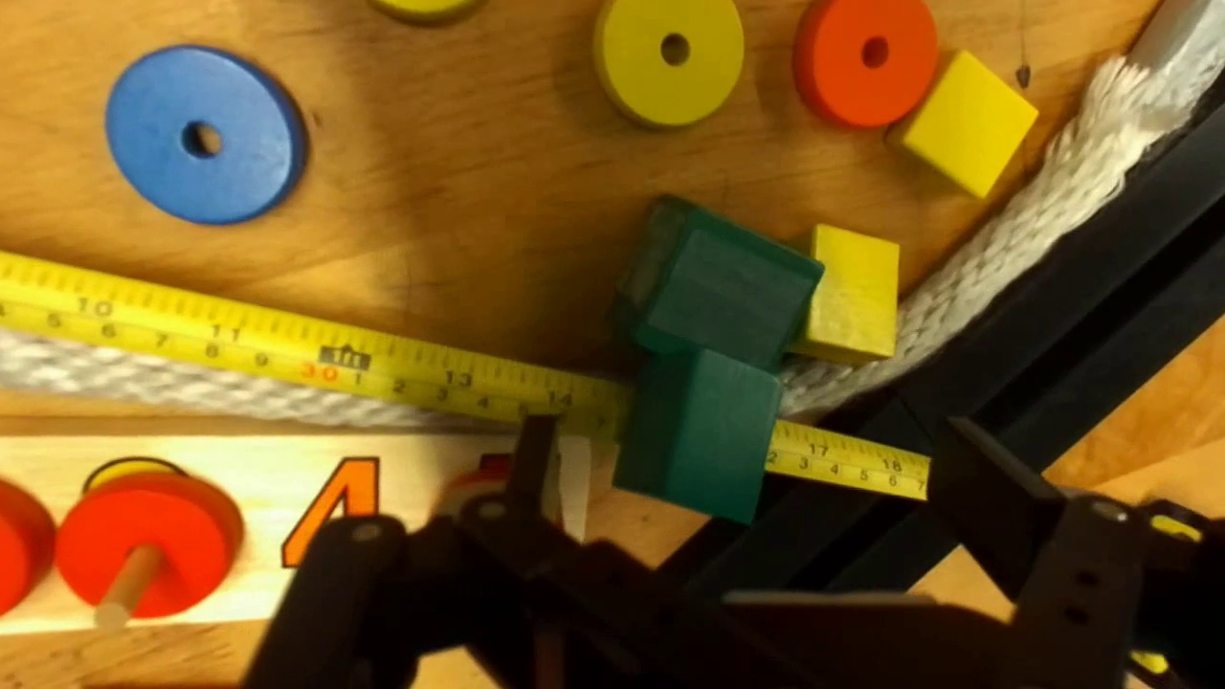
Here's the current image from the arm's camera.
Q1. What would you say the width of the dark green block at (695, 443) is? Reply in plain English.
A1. 3.4cm or so.

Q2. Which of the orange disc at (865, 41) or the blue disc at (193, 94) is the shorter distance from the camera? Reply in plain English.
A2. I'd say the blue disc.

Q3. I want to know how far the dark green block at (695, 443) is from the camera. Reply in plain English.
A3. Maybe 15.8cm.

